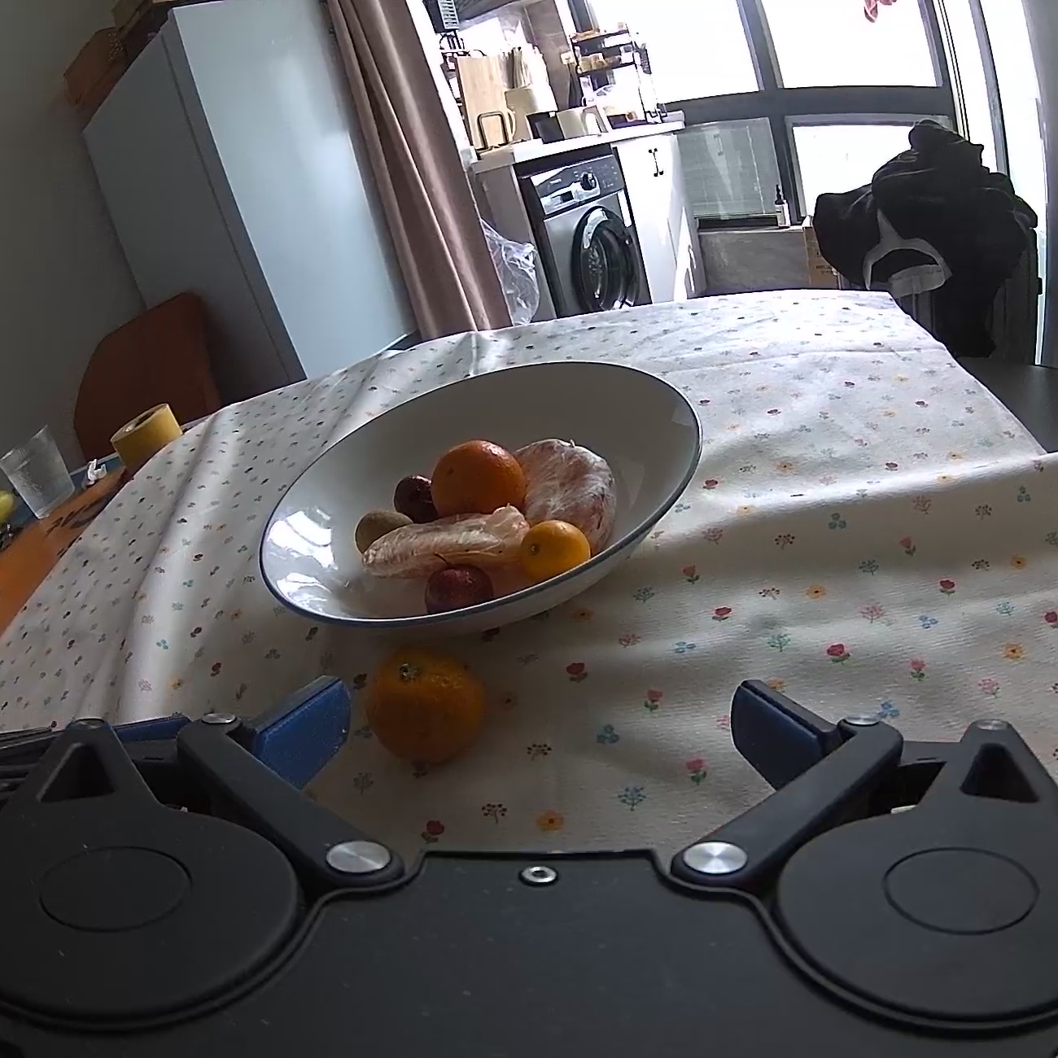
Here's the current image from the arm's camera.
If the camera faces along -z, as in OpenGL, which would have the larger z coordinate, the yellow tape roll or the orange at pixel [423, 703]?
the orange
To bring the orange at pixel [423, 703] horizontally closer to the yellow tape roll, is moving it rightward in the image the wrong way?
yes
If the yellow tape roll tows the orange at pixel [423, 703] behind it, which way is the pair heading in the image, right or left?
left
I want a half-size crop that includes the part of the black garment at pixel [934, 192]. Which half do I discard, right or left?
left
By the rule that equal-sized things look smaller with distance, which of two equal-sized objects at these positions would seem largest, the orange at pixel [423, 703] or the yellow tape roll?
the orange
